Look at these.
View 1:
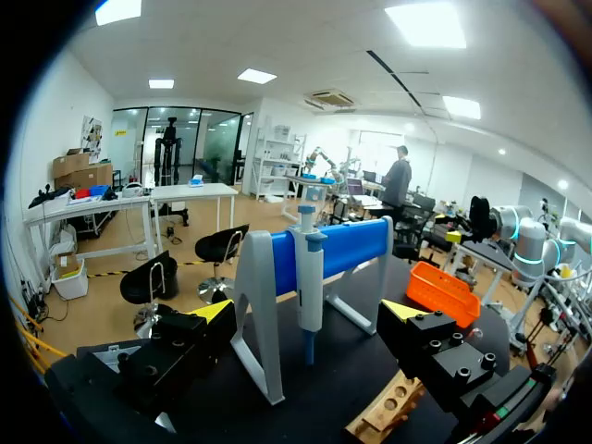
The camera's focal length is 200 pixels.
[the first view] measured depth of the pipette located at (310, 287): 0.7 ft
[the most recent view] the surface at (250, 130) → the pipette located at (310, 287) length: 16.9 ft
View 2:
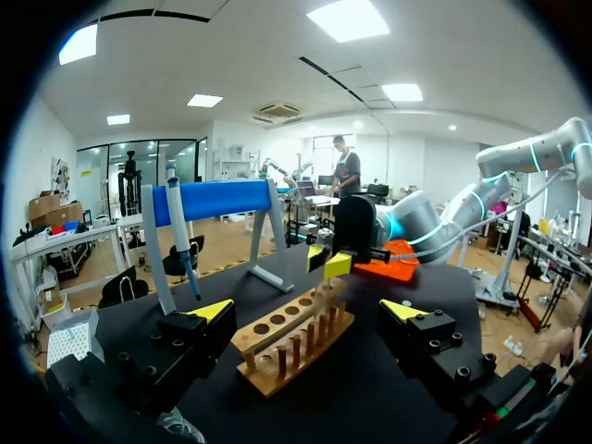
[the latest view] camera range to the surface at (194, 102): 8.6 ft
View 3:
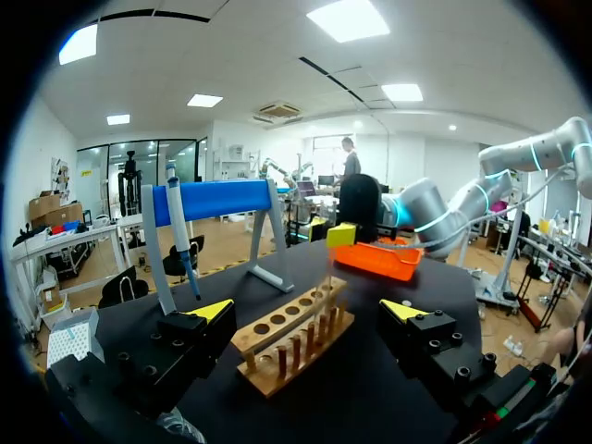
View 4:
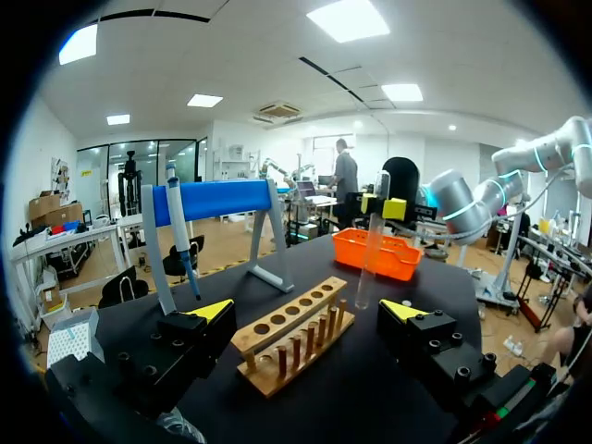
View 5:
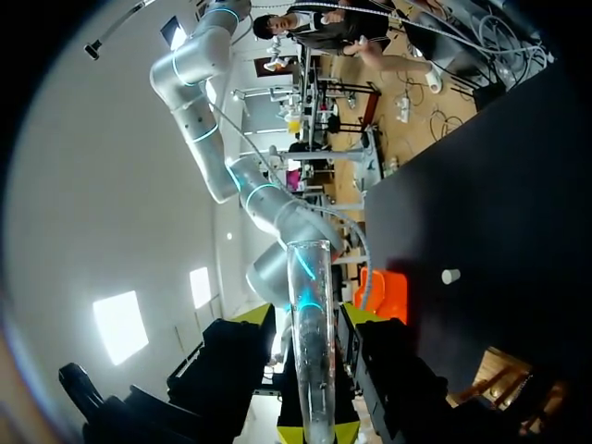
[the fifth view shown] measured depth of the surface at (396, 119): 4.9 ft
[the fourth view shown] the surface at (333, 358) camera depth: 0.9 ft
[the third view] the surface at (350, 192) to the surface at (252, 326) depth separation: 0.3 ft
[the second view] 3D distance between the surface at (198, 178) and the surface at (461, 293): 20.7 ft
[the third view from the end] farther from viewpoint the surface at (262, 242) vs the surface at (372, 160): The surface at (372, 160)
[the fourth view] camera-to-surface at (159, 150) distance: 13.3 ft
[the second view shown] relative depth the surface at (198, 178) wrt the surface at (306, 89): 8.1 ft
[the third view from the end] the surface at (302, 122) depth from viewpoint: 14.1 ft
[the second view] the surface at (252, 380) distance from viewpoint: 0.7 ft
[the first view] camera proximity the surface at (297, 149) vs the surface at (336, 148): The surface at (297, 149)
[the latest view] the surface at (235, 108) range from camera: 15.3 ft
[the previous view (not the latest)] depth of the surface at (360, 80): 7.3 ft
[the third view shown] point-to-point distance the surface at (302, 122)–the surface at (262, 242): 10.4 ft
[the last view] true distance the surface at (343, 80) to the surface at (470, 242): 12.1 ft
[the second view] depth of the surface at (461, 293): 1.4 ft
